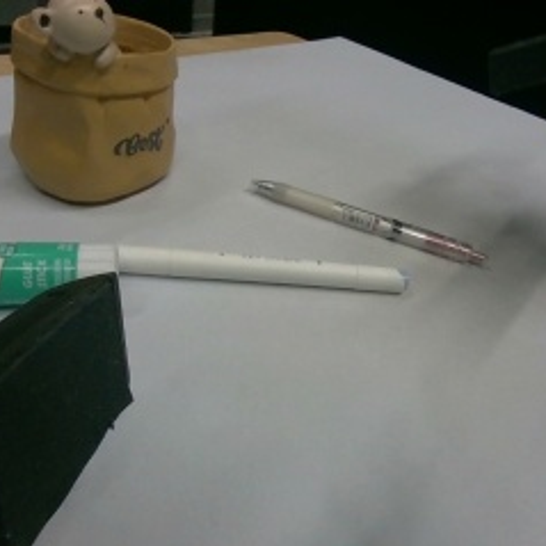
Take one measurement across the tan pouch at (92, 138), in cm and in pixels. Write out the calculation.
Real span ~ 7.2 cm
Opposite edges: (92, 55), (92, 202)
Span in the image = 202 - 55 = 147 px
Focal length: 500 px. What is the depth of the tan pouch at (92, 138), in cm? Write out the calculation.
Distance = focal length * real span / span in the image = 500 * 7.2 / 147 = 24.5 cm
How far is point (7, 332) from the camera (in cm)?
6.7
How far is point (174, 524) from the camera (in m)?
0.149
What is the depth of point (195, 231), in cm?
26.6
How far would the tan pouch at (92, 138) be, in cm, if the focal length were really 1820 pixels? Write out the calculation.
Distance = focal length * real span / span in the image = 1820 * 7.2 / 147 = 89.1 cm
